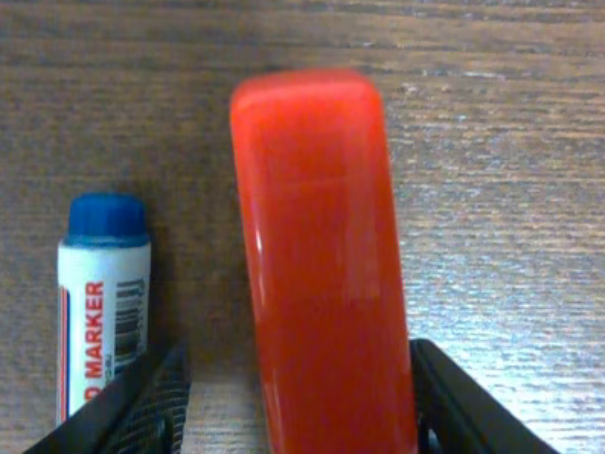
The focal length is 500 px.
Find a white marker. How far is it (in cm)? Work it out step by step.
Pixel: (104, 249)
Opposite edges: (59, 309), (146, 309)
Span in the image = 146 − 59 = 87 px
True span ≈ 1.4 cm
Distance = focal length × true span ÷ span in the image = 500 × 1.4 ÷ 87 = 8.0 cm
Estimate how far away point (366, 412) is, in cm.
6.7
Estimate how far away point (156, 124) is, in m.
0.099
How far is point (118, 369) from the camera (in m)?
0.086
